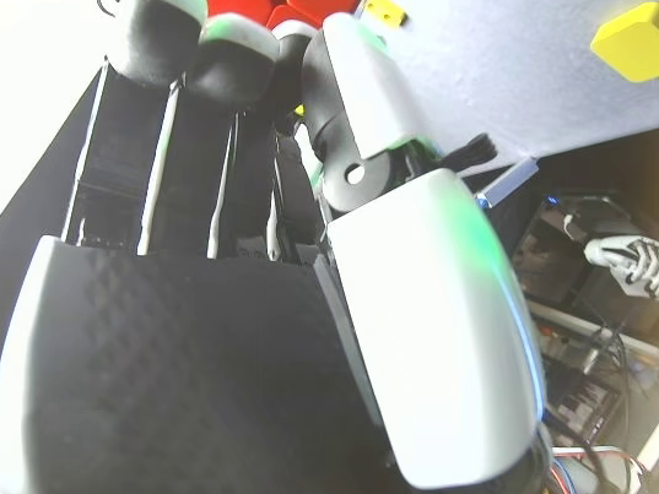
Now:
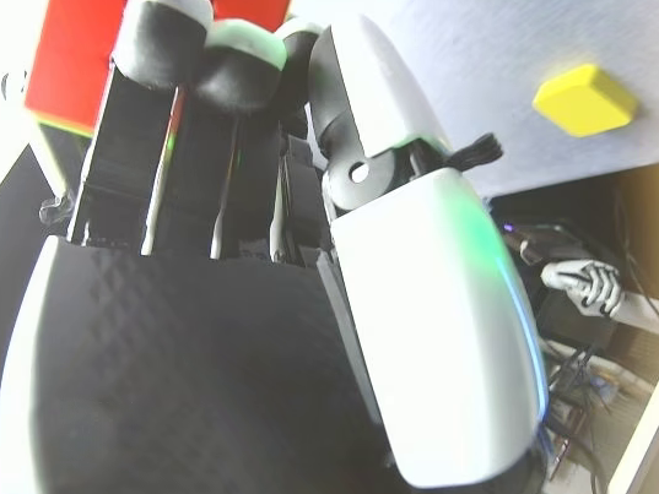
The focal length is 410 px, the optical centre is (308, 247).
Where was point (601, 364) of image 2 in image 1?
[642, 348]
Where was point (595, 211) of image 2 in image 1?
[648, 183]
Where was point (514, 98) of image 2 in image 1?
[570, 43]
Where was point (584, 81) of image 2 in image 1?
[646, 18]
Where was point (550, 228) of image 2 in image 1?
[597, 200]
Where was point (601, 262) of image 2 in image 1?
[650, 239]
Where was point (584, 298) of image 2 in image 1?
[629, 275]
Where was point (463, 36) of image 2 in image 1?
out of view
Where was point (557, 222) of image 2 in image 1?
[605, 193]
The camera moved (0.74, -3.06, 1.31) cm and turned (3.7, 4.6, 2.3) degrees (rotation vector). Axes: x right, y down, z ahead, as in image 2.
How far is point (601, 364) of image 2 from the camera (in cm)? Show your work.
In image 1: (642, 348)
Lens distortion: too large to triangulate
Depth by eye ~ 189.3 cm
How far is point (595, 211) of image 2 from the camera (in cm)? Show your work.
In image 1: (648, 183)
Lens distortion: too large to triangulate
Depth by eye ~ 103.6 cm
